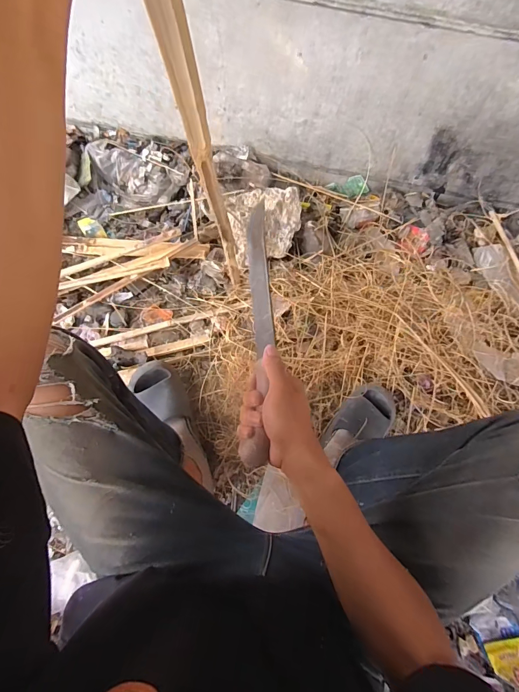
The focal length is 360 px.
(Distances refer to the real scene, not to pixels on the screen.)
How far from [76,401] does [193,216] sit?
2.403 ft

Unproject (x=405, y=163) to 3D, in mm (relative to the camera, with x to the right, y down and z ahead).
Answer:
(409, -512, 999)

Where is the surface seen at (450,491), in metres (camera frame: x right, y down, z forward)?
(0.231, 0.176, 0.431)

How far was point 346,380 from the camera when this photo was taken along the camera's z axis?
2.903ft

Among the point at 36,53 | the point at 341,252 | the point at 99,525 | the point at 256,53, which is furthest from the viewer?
the point at 341,252

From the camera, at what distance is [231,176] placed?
3.438 feet

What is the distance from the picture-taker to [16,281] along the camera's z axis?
0.738 ft

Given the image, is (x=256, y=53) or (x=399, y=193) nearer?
(x=256, y=53)

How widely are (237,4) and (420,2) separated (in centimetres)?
36.2

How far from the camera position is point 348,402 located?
849mm

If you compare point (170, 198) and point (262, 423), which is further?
point (170, 198)

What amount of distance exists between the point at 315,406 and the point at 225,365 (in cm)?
24.1

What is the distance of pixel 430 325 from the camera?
3.124 feet

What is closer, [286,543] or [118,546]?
[118,546]

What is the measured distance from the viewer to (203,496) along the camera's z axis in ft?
1.666

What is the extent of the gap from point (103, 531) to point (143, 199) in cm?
92.9

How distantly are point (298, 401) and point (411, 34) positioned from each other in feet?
2.709

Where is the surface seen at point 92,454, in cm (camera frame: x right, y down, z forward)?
(-20.5, 13.3, 43.6)

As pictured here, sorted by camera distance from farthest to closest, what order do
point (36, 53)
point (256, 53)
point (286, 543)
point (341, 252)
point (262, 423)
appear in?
point (341, 252), point (256, 53), point (286, 543), point (262, 423), point (36, 53)

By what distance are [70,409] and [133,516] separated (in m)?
0.158

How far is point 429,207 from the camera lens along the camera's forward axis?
1.054 meters

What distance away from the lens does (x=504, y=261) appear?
0.999 m

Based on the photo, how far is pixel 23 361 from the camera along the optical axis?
0.814ft
